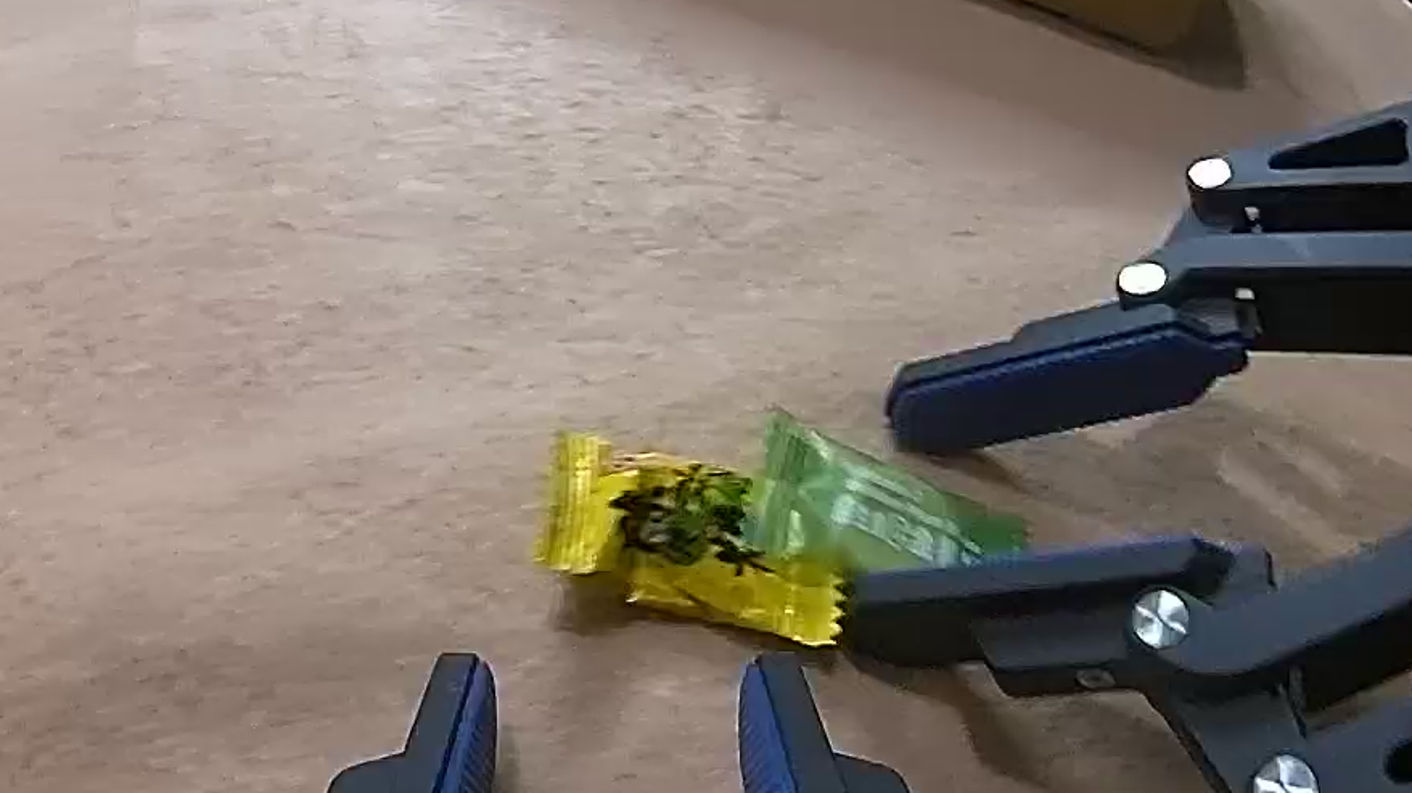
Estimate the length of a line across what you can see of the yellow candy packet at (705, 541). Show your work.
Actual size ~ 4.3 cm
Endpoints: (548, 503), (837, 574)
Apparent size = sqrt((837 - 548)**2 + (574 - 503)**2) = 298 px
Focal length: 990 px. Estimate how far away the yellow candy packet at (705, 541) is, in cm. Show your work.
Depth = focal length * actual size / apparent size = 990 * 4.3 / 298 = 14.3 cm
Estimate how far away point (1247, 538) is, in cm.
15.9
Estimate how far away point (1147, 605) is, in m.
0.104
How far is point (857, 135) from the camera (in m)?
0.222
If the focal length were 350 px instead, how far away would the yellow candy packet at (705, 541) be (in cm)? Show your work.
Depth = focal length * actual size / apparent size = 350 * 4.3 / 298 = 5.1 cm
